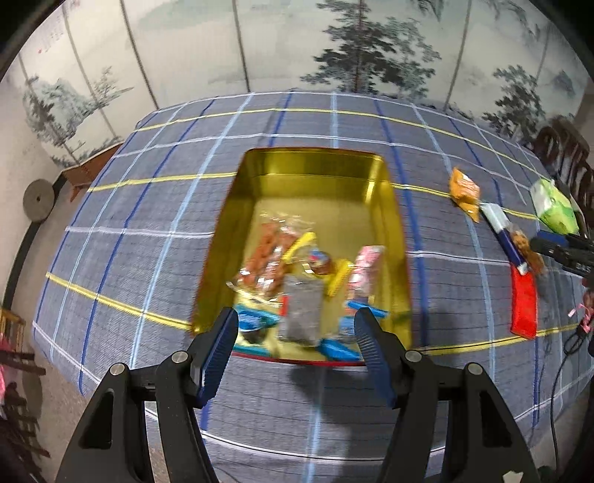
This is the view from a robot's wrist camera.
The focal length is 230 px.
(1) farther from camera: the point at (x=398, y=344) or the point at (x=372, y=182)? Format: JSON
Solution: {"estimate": "point at (x=372, y=182)"}
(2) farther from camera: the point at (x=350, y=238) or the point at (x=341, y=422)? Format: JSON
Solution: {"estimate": "point at (x=350, y=238)"}
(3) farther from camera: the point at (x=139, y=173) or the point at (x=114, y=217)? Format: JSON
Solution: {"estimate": "point at (x=139, y=173)"}
